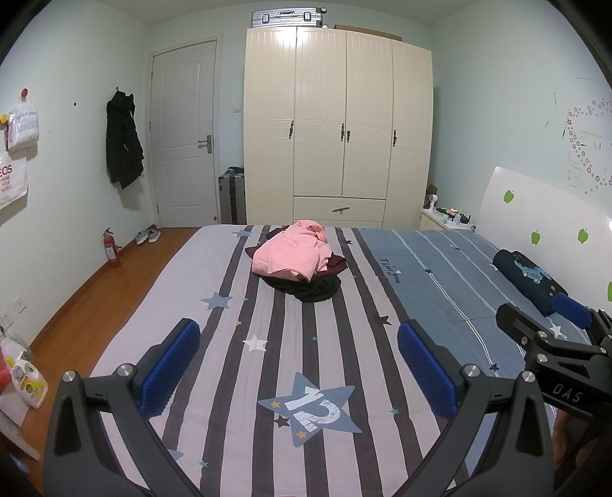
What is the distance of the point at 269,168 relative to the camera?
1.73 metres

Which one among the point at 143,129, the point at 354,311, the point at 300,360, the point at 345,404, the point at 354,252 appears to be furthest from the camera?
the point at 143,129

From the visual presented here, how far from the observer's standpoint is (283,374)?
1.646 ft

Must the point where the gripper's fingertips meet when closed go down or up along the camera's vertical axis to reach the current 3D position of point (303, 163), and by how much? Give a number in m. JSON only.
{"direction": "up", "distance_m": 0.695}

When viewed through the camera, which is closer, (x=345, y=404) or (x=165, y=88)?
(x=345, y=404)

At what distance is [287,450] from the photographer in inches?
12.89

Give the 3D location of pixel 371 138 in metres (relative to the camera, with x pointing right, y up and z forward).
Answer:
(0.562, 0.874, 1.635)

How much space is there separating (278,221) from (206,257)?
98.9 centimetres

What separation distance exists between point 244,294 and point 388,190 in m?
1.53

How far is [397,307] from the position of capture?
0.72 meters

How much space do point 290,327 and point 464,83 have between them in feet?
7.95

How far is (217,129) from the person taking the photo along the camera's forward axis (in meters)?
2.02

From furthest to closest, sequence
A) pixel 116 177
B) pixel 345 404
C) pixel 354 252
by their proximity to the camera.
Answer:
pixel 116 177, pixel 354 252, pixel 345 404

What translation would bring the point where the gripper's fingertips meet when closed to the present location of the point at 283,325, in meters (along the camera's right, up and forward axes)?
(-0.046, -0.183, 0.524)

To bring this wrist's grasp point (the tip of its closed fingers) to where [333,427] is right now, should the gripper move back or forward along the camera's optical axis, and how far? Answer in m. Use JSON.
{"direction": "forward", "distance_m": 0.242}

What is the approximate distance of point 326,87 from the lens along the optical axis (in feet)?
4.77

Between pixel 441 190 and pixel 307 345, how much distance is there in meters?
2.20

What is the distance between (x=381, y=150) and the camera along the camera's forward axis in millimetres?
1676

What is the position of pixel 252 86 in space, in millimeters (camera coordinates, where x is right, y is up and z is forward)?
(-354, 1226, 1432)

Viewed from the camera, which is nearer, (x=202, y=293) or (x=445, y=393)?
(x=445, y=393)

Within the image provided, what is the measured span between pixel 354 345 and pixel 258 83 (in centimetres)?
178.0

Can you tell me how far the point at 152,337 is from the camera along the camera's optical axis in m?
0.56

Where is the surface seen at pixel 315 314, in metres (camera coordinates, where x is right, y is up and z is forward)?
(0.048, -0.197, 0.699)

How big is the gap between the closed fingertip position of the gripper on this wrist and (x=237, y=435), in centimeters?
42.1

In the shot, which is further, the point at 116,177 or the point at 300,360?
the point at 116,177

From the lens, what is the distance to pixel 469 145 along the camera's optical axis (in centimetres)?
149.9

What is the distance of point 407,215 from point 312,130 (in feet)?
3.58
